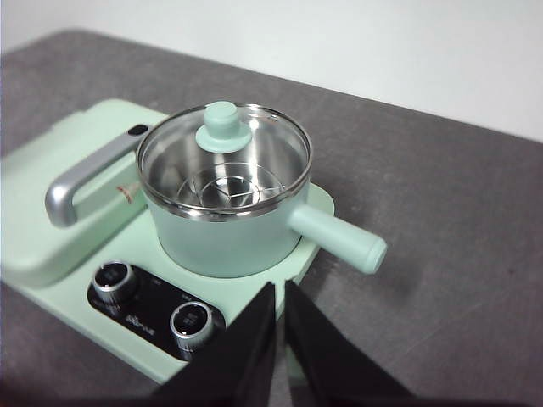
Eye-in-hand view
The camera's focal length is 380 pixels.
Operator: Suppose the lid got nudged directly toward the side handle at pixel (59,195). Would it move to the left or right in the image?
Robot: left
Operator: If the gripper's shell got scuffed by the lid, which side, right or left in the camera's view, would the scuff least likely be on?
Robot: right
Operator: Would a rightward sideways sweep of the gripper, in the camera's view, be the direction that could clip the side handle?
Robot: no
